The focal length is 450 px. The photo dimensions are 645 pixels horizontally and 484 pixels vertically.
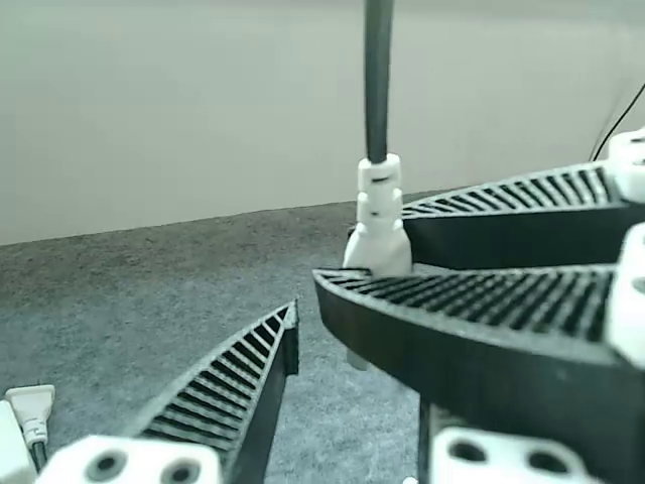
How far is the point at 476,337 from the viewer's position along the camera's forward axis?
2.65 inches

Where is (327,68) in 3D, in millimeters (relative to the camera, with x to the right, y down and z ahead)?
(4, -174, 449)

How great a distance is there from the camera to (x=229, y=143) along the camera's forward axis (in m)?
0.451

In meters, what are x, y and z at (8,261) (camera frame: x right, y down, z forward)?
(-0.269, 0.015, 0.390)

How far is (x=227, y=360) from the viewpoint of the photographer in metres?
0.106

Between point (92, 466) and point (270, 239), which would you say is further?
point (270, 239)

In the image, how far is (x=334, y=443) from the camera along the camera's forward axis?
252 mm

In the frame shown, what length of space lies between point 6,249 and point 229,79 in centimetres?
25.2

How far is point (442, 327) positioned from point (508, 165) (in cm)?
58.7

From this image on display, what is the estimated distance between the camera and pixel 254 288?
0.378 m

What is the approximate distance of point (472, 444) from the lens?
7.4cm

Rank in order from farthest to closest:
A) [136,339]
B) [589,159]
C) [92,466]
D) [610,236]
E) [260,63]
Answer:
[589,159] > [260,63] > [136,339] > [610,236] > [92,466]

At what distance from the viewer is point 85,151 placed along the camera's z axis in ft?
1.330

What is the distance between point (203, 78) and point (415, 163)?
0.860 ft

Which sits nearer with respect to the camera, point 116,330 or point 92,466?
point 92,466

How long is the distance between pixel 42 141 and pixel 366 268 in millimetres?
388

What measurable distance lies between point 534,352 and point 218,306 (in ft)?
1.030

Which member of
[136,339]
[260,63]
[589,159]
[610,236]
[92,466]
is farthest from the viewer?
[589,159]

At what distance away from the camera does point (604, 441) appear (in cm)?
6.0

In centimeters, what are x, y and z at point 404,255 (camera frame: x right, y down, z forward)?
(1.9, 0.3, 10.7)

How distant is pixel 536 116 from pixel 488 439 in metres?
0.592

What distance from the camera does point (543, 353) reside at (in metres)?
0.062
